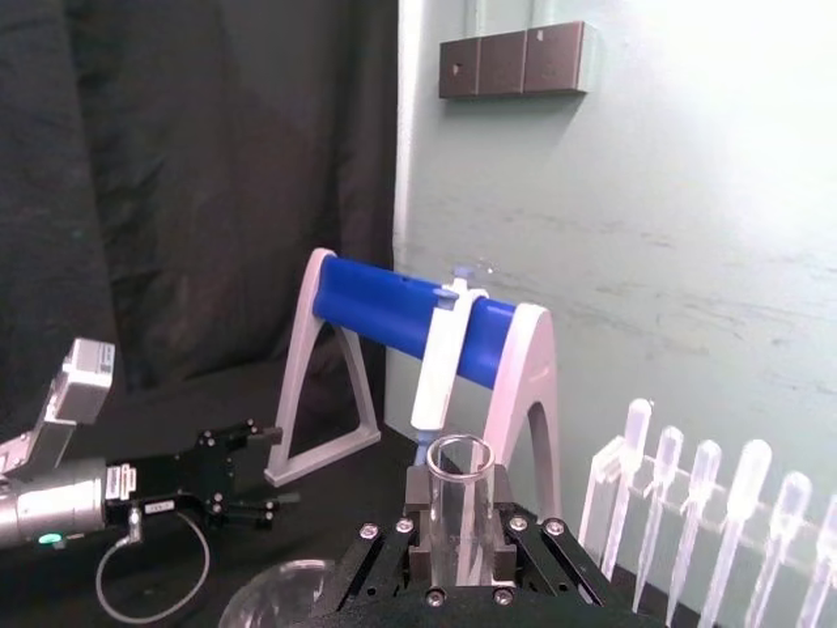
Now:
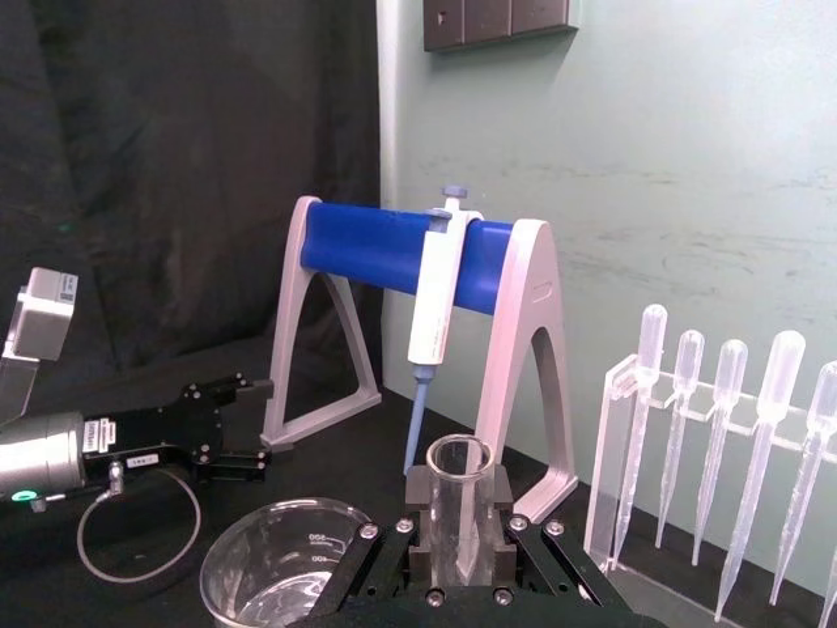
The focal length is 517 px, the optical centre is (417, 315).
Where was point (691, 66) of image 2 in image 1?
[691, 139]
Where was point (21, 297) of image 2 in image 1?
[66, 368]
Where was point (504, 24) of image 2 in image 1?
[516, 82]
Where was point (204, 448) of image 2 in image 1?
[217, 497]
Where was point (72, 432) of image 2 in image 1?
[97, 480]
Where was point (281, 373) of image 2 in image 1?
[288, 417]
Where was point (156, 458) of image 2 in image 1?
[172, 504]
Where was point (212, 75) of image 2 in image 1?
[235, 114]
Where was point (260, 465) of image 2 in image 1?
[269, 515]
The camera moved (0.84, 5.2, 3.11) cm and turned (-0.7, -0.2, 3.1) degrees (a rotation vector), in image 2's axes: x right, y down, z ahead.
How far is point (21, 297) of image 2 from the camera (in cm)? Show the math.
Same point in image 1: (66, 368)
Lens distortion: small
Without the rotation = (66, 368) rotated by (0.7, 0.2, -3.1) degrees = (72, 380)
Parallax in y = 380 - 297 = 83 px
Pixels from centre = 380 - 315 = 65 px
Depth = (focal length × move down - pixels from centre × move ahead) / parallax = (517 × 5.2 - 65 × 3.11) / 83 = (2688.4 - 202.15) / 83 = 2486.25 / 83 = 30.0 cm
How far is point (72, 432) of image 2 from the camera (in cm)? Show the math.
Same point in image 1: (97, 480)
Lens distortion: small
Without the rotation = (97, 480) rotated by (0.7, 0.2, -3.1) degrees = (110, 490)
Parallax in y = 490 - 432 = 58 px
Pixels from centre = 490 - 315 = 175 px
Depth = (focal length × move down - pixels from centre × move ahead) / parallax = (517 × 5.2 - 175 × 3.11) / 58 = (2688.4 - 544.25) / 58 = 2144.15 / 58 = 37.0 cm
